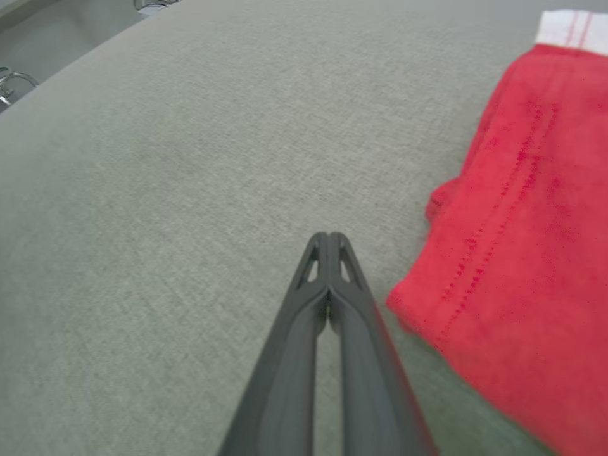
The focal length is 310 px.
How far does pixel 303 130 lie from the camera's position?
19.1 cm

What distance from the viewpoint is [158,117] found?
239mm

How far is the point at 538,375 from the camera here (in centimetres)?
6.4

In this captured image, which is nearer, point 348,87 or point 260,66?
point 348,87

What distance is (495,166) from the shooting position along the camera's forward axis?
0.313ft

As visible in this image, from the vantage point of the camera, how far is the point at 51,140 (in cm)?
26.1

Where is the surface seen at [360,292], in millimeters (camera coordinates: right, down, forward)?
(14, 16, 76)

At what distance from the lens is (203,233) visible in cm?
16.6

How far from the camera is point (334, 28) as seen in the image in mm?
266

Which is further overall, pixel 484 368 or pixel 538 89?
pixel 538 89

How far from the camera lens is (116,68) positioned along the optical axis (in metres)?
0.312

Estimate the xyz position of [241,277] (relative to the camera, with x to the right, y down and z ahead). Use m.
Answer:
(-0.029, 0.023, 0.147)

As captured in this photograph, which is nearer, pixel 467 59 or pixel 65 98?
pixel 467 59

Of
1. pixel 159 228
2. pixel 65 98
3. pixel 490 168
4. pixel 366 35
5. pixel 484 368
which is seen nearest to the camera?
pixel 484 368

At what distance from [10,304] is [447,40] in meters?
0.337

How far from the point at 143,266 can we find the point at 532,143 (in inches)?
7.04

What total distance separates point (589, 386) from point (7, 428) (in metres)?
0.225

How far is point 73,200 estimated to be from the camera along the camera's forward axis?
21.2cm

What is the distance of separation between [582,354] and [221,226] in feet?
0.491

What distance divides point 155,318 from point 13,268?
12.0cm

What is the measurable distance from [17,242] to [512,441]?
28.2cm

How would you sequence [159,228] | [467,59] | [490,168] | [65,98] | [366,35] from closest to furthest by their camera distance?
[490,168] → [159,228] → [467,59] → [366,35] → [65,98]

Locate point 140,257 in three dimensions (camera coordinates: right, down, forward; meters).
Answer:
(-0.085, 0.015, 0.170)
